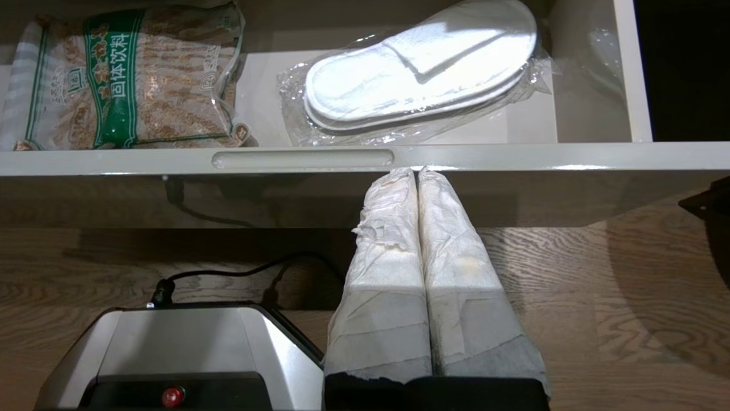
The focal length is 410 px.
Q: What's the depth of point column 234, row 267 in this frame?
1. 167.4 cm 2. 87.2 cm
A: 2. 87.2 cm
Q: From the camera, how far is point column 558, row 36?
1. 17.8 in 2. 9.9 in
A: 1. 17.8 in
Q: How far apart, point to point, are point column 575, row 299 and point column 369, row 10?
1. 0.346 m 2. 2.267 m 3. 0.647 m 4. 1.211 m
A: 3. 0.647 m
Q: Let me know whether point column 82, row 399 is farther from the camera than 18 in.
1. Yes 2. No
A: 1. Yes
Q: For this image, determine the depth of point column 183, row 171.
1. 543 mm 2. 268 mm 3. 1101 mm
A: 2. 268 mm
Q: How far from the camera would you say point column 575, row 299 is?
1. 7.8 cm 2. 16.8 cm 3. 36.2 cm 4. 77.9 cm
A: 4. 77.9 cm
